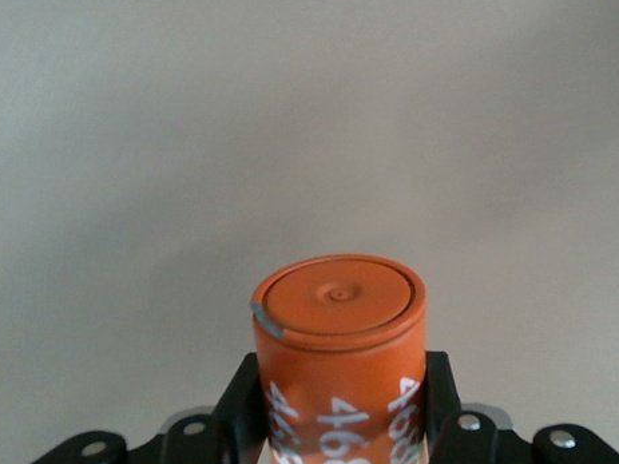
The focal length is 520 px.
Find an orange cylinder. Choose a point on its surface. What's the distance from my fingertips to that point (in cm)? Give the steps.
Where the fingertips would meet: pixel (347, 379), depth ≈ 16.4 cm
Orange cylinder: pixel (338, 318), depth ≈ 11.9 cm
Forward = object depth − fingertip depth = 11.9 − 16.4 = -4.5 cm
Right of the fingertips ≈ 0.1 cm
Down from the fingertips ≈ -3.1 cm
Total distance = √(forward² + right² + down²) = √((-4.5)² + 0.1² + (-3.1)²) = 5.5 cm
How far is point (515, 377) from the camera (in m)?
0.347
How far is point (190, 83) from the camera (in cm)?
24.8
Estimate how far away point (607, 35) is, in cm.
26.3
